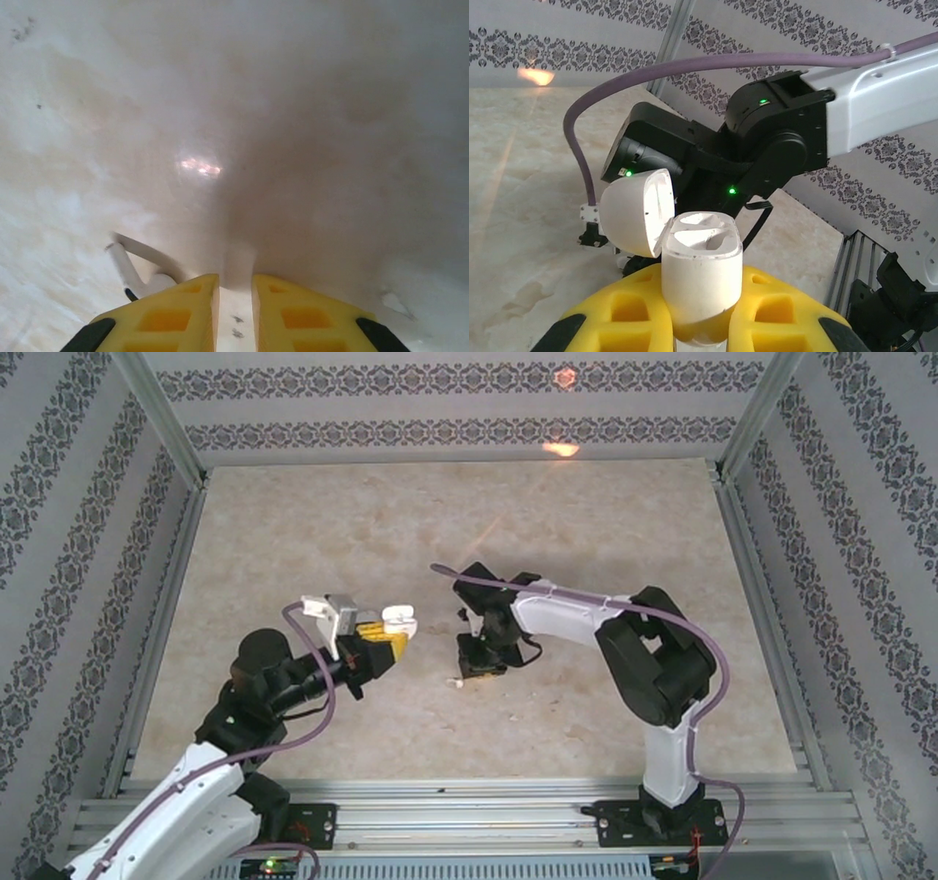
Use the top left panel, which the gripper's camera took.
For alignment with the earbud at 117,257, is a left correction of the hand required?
yep
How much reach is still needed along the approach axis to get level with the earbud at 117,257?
roughly 1.1 centimetres
